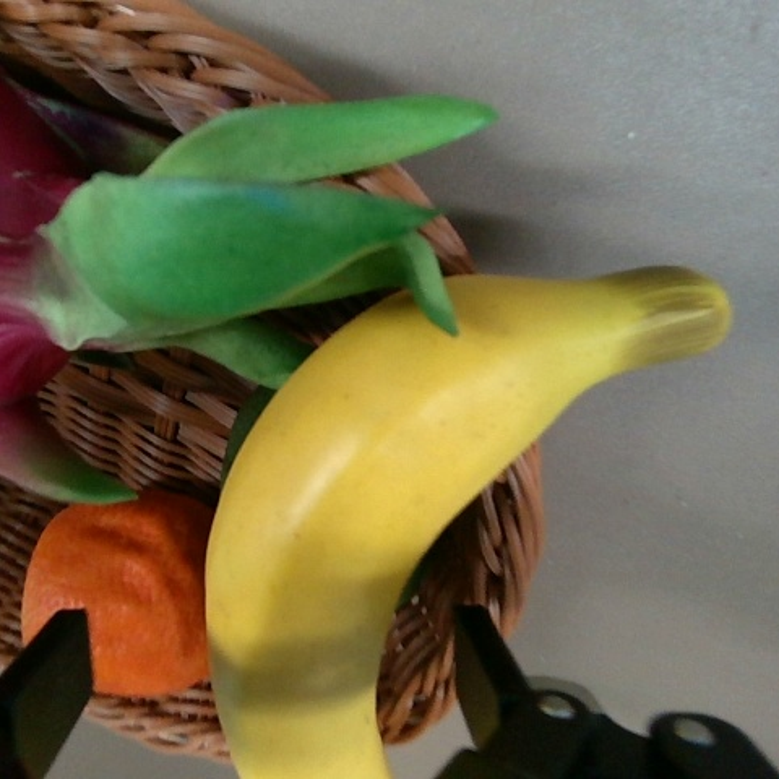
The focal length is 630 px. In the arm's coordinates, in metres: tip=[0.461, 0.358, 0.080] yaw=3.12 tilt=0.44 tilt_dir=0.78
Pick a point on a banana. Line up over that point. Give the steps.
Banana: pixel (344, 489)
Where the gripper would land: (272, 620)
Offset right in the picture ≈ 0.026 m
Offset up in the picture ≈ 0.062 m
Picture right, in the arm's axes = (cos(yaw), sin(yaw)) = (cos(3.12), sin(3.12)) = (-1.000, 0.022)
Picture up, in the arm's axes = (-sin(yaw), cos(yaw)) = (-0.022, -1.000)
Move = offset right × picture right + offset up × picture up = 0.026 × (-1.000, 0.022) + 0.062 × (-0.022, -1.000) = (-0.027, -0.061) m
Goal = tip + move = (0.461, 0.358) + (-0.027, -0.061) = (0.434, 0.297) m
Length of the move = √((-0.027)² + (-0.061)²) = 0.067 m
Lined up to begin with (within 0.02 m)? 0.067 ≥ 0.02, so no
